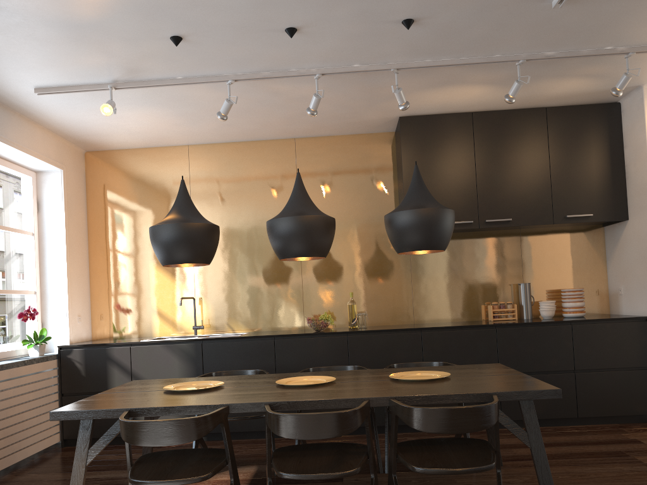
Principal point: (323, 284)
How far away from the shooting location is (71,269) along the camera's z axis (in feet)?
17.2

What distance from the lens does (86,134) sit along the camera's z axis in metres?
5.09

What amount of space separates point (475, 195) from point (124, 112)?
307cm

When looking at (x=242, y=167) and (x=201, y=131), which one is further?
(x=242, y=167)

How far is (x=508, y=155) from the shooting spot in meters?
4.98

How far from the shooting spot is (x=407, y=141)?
198 inches

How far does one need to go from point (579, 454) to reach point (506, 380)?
136 cm

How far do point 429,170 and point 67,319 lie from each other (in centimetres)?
355

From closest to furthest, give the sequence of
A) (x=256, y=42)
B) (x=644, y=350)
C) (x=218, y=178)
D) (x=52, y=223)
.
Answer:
(x=256, y=42) → (x=644, y=350) → (x=52, y=223) → (x=218, y=178)

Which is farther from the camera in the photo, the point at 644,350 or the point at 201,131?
the point at 201,131

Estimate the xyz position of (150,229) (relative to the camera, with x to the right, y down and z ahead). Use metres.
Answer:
(-1.00, -0.32, 3.23)

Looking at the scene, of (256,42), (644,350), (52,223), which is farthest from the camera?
(52,223)

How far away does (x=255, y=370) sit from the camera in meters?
4.19

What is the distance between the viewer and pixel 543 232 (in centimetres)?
542

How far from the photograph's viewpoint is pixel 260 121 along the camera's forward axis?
499 cm

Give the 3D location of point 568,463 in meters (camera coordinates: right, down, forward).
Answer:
(1.62, 1.18, 3.70)

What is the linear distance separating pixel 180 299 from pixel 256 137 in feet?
5.69

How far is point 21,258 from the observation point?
47756mm

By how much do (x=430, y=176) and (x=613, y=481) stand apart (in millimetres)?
2832

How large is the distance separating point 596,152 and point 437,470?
372 cm

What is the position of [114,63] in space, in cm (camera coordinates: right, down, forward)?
(-137, -145, 367)

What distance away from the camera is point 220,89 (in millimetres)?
4207

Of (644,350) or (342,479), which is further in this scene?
(644,350)
